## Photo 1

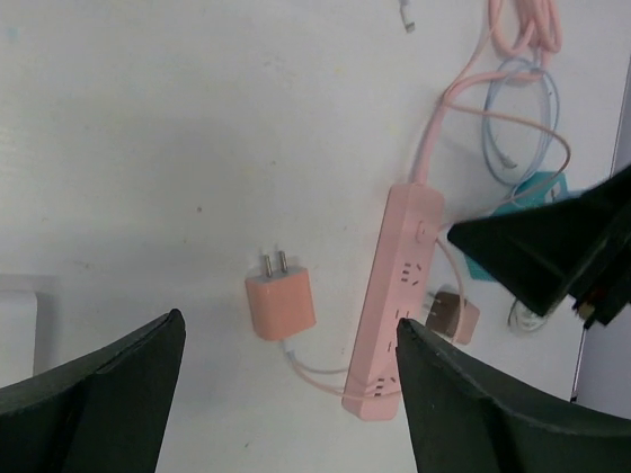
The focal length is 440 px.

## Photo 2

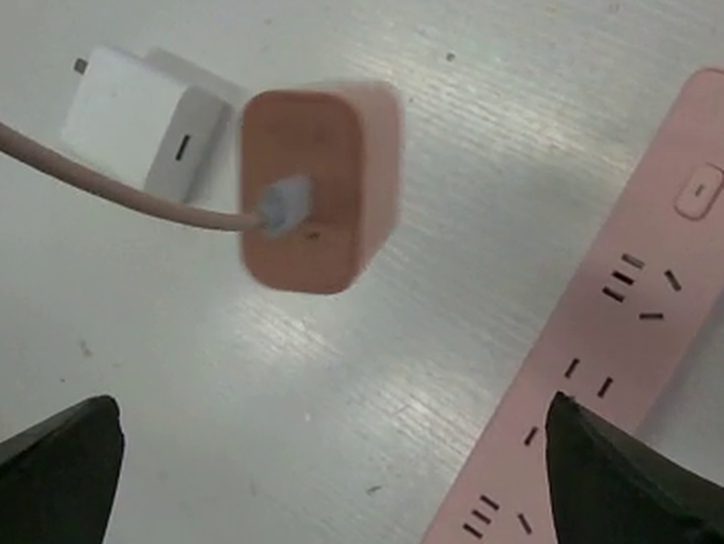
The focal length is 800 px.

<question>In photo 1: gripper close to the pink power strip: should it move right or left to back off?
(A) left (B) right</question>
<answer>(A) left</answer>
